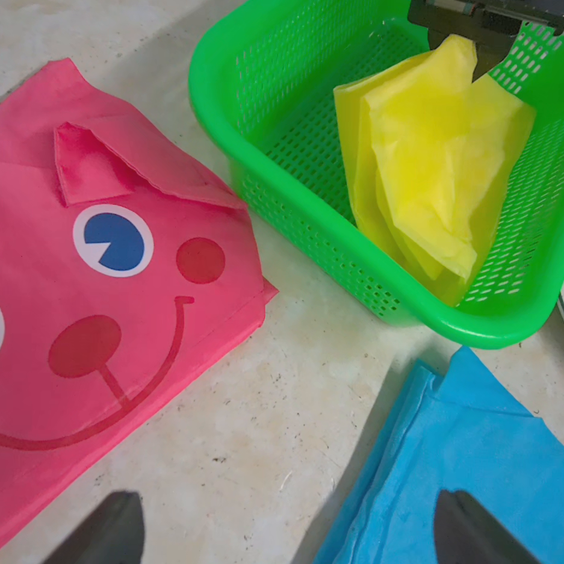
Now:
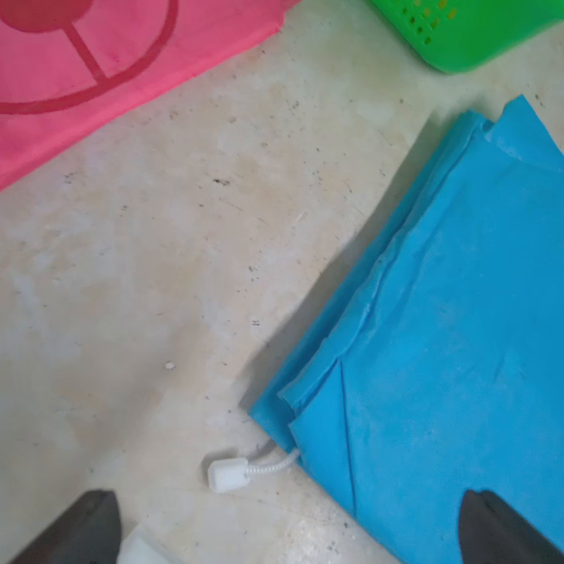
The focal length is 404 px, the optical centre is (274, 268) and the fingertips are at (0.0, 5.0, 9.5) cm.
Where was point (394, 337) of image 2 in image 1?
out of view
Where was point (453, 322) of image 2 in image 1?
out of view
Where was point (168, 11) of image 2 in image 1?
[176, 331]
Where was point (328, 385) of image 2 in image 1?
out of view
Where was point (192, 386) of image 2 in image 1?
out of view
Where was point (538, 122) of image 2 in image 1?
[481, 366]
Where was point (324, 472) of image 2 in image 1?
out of view
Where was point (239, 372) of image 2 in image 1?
out of view
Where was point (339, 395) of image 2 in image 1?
out of view
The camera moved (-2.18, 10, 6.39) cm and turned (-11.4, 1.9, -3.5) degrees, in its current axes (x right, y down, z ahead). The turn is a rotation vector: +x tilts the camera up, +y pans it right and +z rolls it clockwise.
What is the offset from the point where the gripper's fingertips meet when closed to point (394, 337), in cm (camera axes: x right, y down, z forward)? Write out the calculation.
Match in image 1: out of view, so can't triangulate
Estimated depth ≈ 19.6 cm
Right of the camera ≈ 5.8 cm
Down from the camera ≈ 3.1 cm
Offset = (right, down, depth) - fingertips = (5.8, 3.1, 19.6) - (0.0, 5.0, 9.5) = (5.8, -1.9, 10.1) cm
Between the fingers? no
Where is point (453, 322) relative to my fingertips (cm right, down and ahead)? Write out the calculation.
Match in image 1: out of view, so can't triangulate
Estimated depth ≈ 20.9 cm
Right of the camera ≈ 9.2 cm
Down from the camera ≈ 2.6 cm
Offset = (right, down, depth) - fingertips = (9.2, 2.6, 20.9) - (0.0, 5.0, 9.5) = (9.2, -2.4, 11.4) cm
Between the fingers? no
